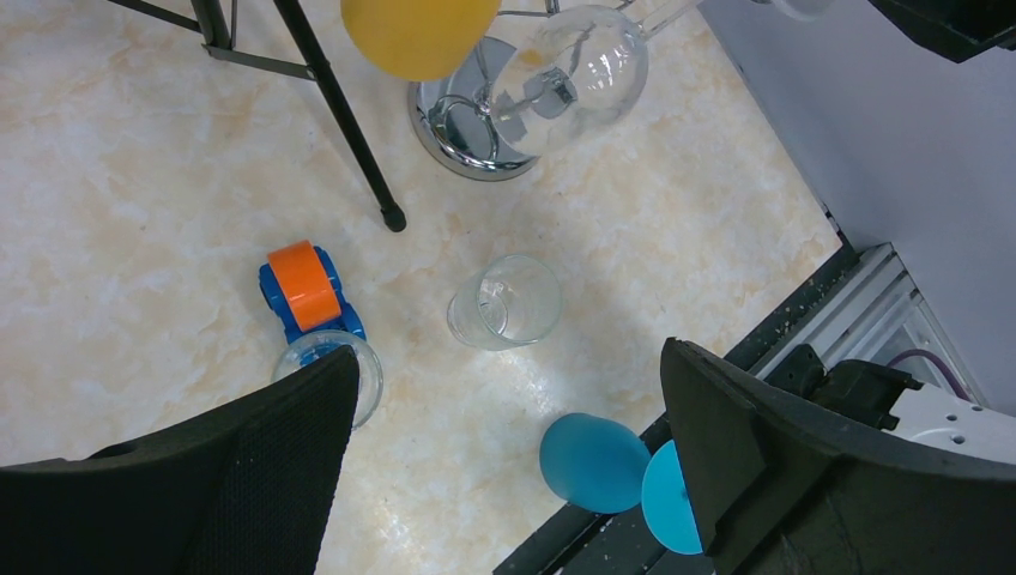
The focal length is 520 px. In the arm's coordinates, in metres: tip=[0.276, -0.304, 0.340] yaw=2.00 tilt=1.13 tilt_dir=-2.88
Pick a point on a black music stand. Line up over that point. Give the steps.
Black music stand: at (210, 24)
Where the gripper would land: (392, 389)
Error right in the picture ≈ -0.158 m
Error up in the picture ≈ 0.267 m
Picture right, in the arm's axes = (cos(yaw), sin(yaw)) = (cos(2.00), sin(2.00)) = (-0.416, 0.909)
Picture up, in the arm's axes = (-sin(yaw), cos(yaw)) = (-0.909, -0.416)
Move = error right × picture right + error up × picture up = -0.158 × (-0.416, 0.909) + 0.267 × (-0.909, -0.416) = (-0.177, -0.255) m
New position = tip + move = (0.276, -0.304) + (-0.177, -0.255) = (0.099, -0.559) m
Distance to move = √((-0.177)² + (-0.255)²) = 0.310 m
Lined up before moving (within 0.02 m)? 0.310 ≥ 0.02, so no
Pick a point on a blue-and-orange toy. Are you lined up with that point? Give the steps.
Blue-and-orange toy: at (297, 276)
Where the gripper would land: (392, 389)
Error right in the picture ≈ -0.078 m
Error up in the picture ≈ 0.075 m
Picture right, in the arm's axes = (cos(yaw), sin(yaw)) = (cos(2.00), sin(2.00)) = (-0.416, 0.909)
Picture up, in the arm's axes = (-sin(yaw), cos(yaw)) = (-0.909, -0.416)
Move = error right × picture right + error up × picture up = -0.078 × (-0.416, 0.909) + 0.075 × (-0.909, -0.416) = (-0.036, -0.102) m
New position = tip + move = (0.276, -0.304) + (-0.036, -0.102) = (0.240, -0.406) m
Distance to move = √((-0.036)² + (-0.102)²) = 0.108 m
Lined up (within 0.02 m)? 0.108 ≥ 0.02, so no
